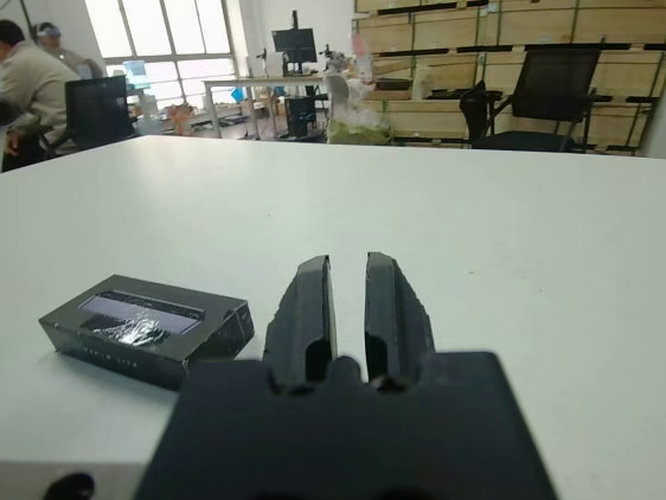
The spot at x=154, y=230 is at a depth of 0.393 metres.
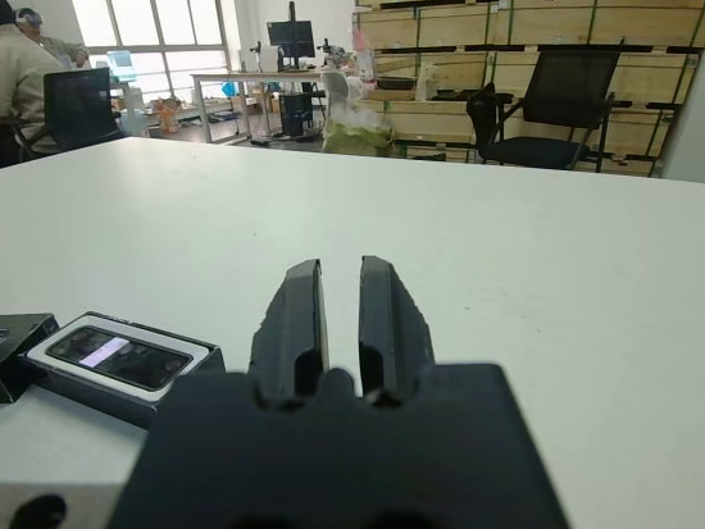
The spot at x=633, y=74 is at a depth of 2.281 metres.
